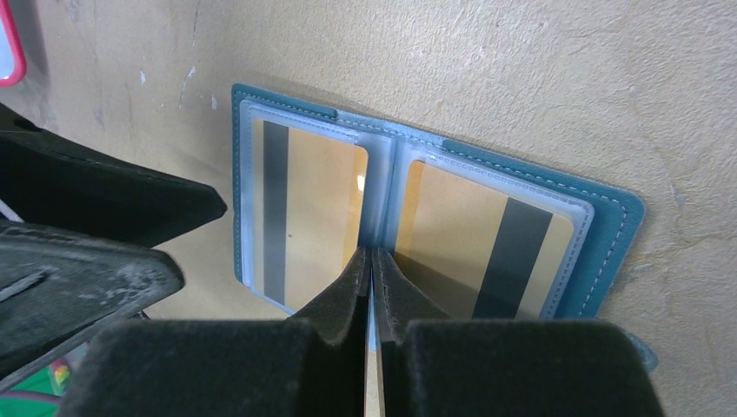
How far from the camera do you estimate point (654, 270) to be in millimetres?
100

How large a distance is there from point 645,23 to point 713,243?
0.181ft

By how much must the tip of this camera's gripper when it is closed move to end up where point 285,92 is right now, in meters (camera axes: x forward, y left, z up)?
(0.009, 0.036, 0.067)

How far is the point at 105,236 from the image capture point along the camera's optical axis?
0.157m

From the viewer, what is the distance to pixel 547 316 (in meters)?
0.111

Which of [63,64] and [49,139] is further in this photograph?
[63,64]

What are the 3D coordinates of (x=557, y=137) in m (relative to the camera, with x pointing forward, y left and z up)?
(0.104, -0.050, 0.021)

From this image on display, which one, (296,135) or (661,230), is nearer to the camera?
(661,230)

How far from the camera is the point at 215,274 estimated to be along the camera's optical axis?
24.4 centimetres

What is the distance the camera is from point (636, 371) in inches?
1.24

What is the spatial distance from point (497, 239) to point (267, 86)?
117 mm

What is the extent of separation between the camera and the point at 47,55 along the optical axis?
30.0 cm

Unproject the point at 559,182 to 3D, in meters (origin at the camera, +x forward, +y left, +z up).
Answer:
(0.105, -0.051, 0.009)

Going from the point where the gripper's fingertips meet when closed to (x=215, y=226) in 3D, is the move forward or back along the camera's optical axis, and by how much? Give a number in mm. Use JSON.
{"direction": "forward", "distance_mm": 77}

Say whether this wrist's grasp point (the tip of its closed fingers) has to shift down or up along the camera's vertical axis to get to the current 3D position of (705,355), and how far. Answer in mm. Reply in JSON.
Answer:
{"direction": "down", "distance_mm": 22}

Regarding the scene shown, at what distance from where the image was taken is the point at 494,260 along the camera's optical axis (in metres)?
0.117

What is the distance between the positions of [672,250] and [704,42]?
4.9cm

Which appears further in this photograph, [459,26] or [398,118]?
[398,118]

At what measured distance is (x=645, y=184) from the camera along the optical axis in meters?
0.095

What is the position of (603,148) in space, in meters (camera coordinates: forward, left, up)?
(0.098, -0.060, 0.017)

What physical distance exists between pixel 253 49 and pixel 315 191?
71mm

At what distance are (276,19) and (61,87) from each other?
0.265 meters

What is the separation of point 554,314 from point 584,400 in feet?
0.296

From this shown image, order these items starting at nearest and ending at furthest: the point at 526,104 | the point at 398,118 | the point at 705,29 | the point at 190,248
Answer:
the point at 705,29, the point at 526,104, the point at 398,118, the point at 190,248

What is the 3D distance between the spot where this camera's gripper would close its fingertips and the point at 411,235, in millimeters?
23

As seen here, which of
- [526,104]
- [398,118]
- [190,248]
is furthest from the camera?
[190,248]

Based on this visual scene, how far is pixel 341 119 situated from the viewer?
14.4 cm
